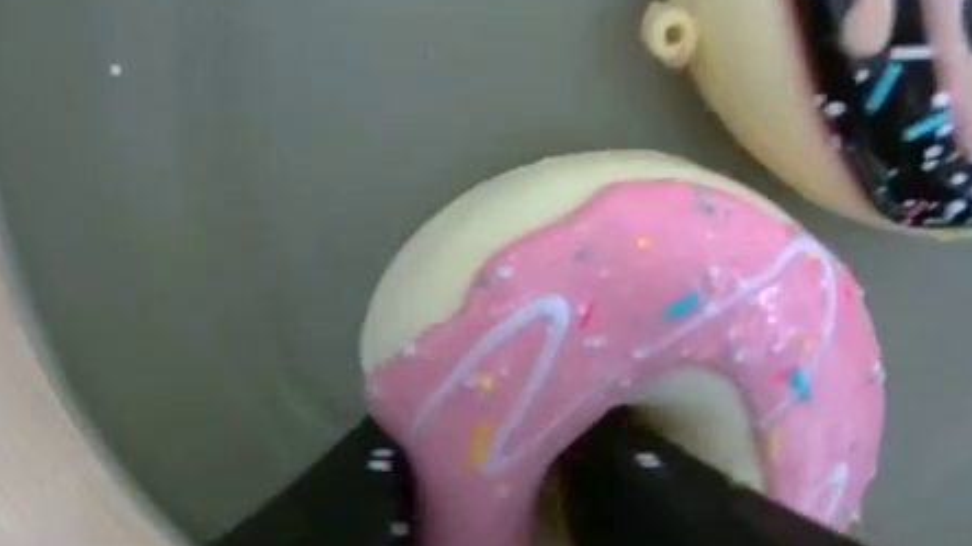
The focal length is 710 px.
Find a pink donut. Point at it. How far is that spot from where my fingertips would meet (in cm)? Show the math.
Where the fingertips would meet: at (487, 420), depth ≈ 10.9 cm
Pink donut: at (608, 277), depth ≈ 7.9 cm
Ahead = object depth - fingertip depth = 7.9 - 10.9 = -3.0 cm
Right of the fingertips ≈ 1.1 cm
Down from the fingertips ≈ -2.1 cm
Straight-line distance = sqrt(ahead^2 + right^2 + down^2) = sqrt((-3.0)^2 + 1.1^2 + (-2.1)^2) = 3.8 cm
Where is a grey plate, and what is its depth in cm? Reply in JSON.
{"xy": [369, 51], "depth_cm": 10.6}
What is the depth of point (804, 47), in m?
0.081
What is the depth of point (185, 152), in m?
0.110
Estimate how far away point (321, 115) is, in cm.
10.9
